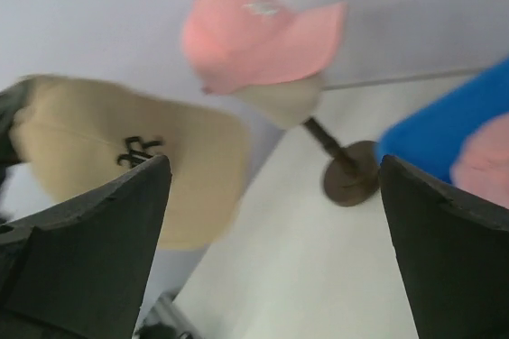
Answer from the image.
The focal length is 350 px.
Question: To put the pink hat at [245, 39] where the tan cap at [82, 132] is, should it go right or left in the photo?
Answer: Left

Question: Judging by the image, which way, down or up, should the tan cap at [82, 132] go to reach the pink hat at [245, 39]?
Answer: Up

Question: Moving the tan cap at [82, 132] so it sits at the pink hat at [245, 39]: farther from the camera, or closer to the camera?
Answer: Farther

